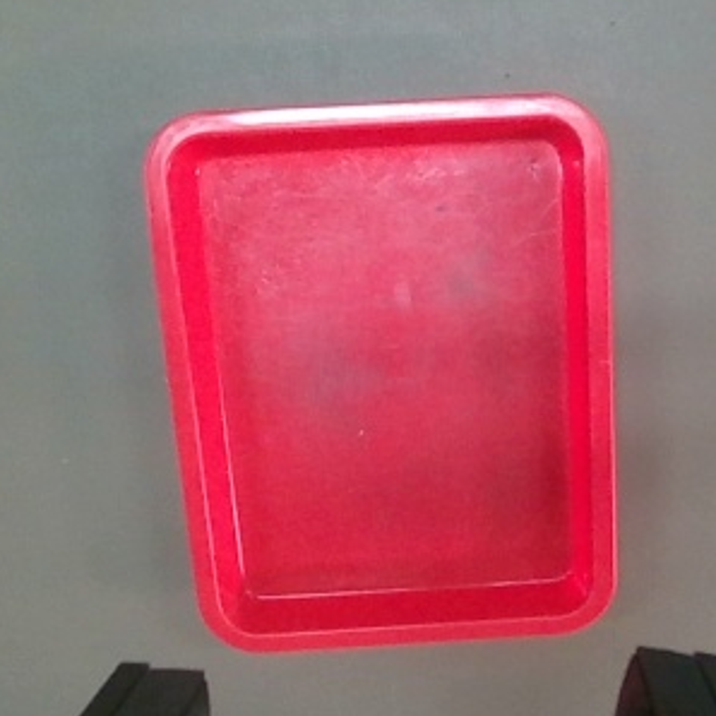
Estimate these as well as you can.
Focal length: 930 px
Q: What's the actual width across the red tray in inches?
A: 10.4
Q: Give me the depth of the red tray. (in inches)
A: 22.6
